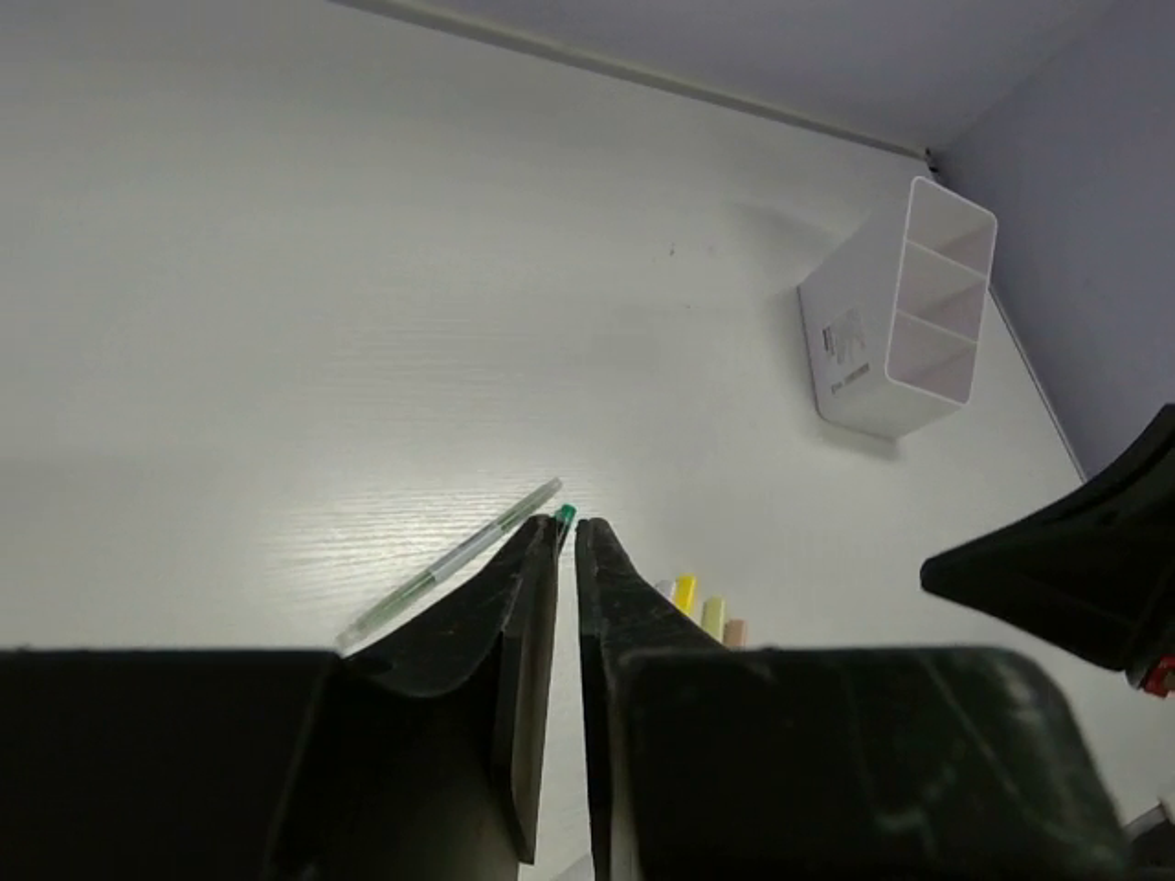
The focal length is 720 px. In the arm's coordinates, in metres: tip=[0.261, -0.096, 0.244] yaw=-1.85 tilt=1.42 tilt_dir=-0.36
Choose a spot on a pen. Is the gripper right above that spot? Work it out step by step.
Pen: at (426, 579)
Going straight down, the gripper lands at: (355, 706)
Offset right in the picture ≈ 0.027 m
Offset up in the picture ≈ 0.065 m
Picture right, in the arm's axes = (cos(yaw), sin(yaw)) = (cos(-1.85), sin(-1.85)) = (-0.276, -0.961)
Picture up, in the arm's axes = (-sin(yaw), cos(yaw)) = (0.961, -0.276)
Move = offset right × picture right + offset up × picture up = 0.027 × (-0.276, -0.961) + 0.065 × (0.961, -0.276) = (0.055, -0.044) m
Target = tip + move = (0.261, -0.096) + (0.055, -0.044) = (0.316, -0.140) m
Length of the move = √(0.055² + (-0.044)²) = 0.070 m
Lined up (within 0.02 m)? 0.070 ≥ 0.02, so no
